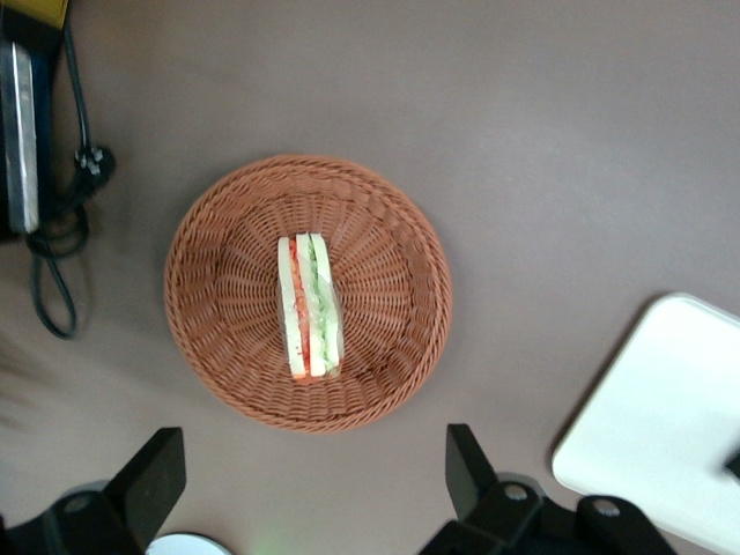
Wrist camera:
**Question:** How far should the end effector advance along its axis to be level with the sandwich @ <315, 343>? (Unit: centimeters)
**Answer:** That'd be 24.0cm.

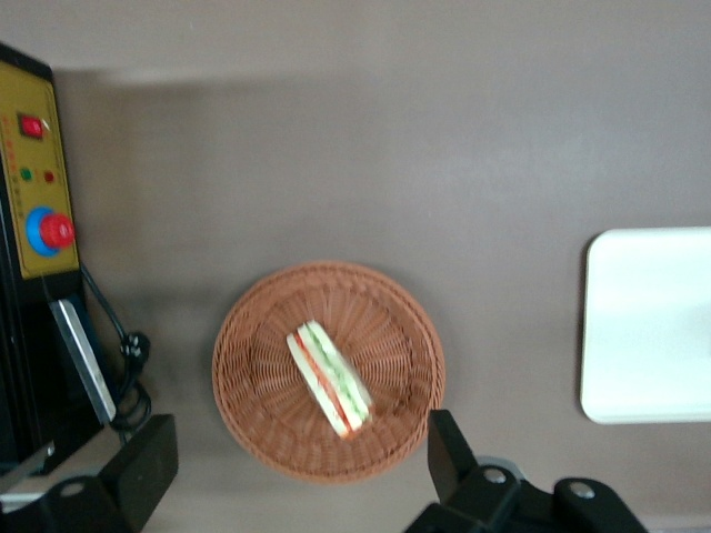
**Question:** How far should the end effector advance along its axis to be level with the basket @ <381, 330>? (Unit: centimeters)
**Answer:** That'd be 39.3cm.

